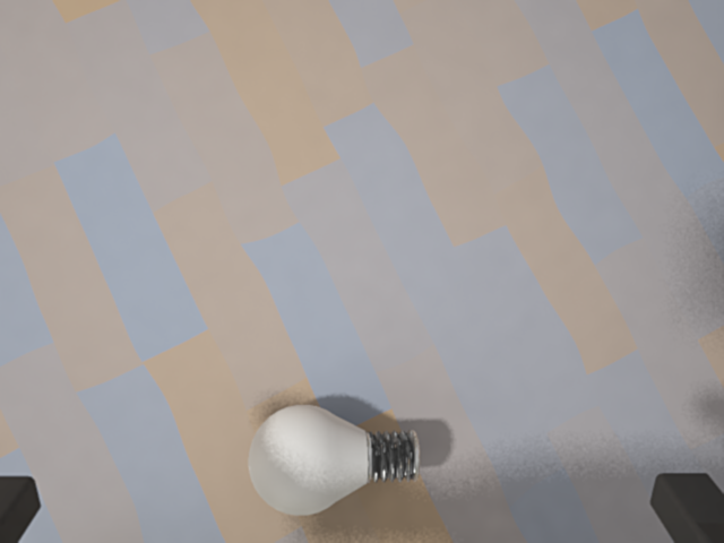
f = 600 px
Query: What planar move lines the claw up with point (527, 9), no forward motion? Measure in inches. Reply in plain English.
Result: Move 2.4 inches right and 3.2 inches up to align with point (527, 9).
Query: aligned with the bulb @ (324, 458) within 0.4 inches? True or false?
Result: false
Query: Distance of point (663, 273) from the gripper fingertips? Measure in inches. Reply in plain English.
Result: About 5.6 inches.
Query: On which side, left or right, of the fingers is point (260, 106)? Reply in plain English.
Result: Easy: left.
Query: In the gripper frame, how far must I translate up or down so I'm aligned with point (260, 106)? Measure in inches. Reply in plain English.
Result: Just 2.0 inches up.
